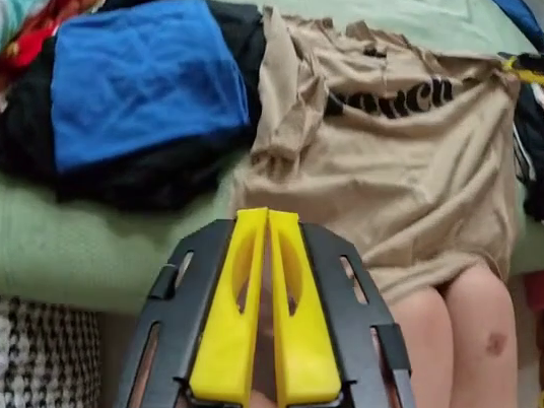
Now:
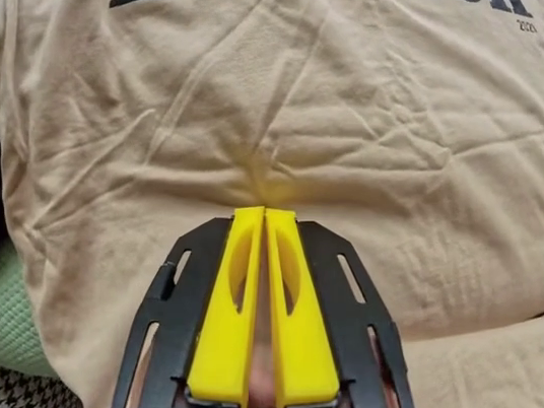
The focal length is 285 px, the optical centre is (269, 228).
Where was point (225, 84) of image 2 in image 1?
[326, 142]
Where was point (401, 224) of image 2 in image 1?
[395, 204]
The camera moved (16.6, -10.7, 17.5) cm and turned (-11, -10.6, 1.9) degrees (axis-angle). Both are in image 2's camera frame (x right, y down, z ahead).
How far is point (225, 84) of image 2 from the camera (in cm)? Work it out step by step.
Match in image 1: (326, 142)
Lens distortion: too large to triangulate
Estimated depth ≈ 15.7 cm
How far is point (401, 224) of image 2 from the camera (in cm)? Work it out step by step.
Match in image 1: (395, 204)
Lens distortion: too large to triangulate
Estimated depth ≈ 15.3 cm
